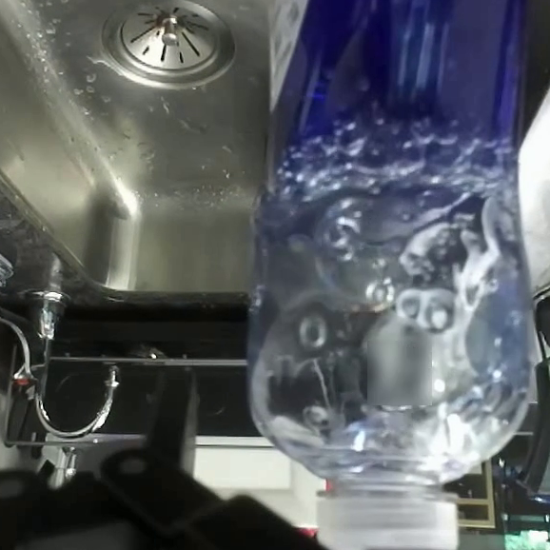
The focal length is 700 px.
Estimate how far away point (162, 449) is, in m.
0.124
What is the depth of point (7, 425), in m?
0.831
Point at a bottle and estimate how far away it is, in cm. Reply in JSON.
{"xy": [389, 337], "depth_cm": 14.7}
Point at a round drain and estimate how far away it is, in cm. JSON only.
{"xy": [169, 45], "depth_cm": 61.8}
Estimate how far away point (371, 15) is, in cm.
15.8
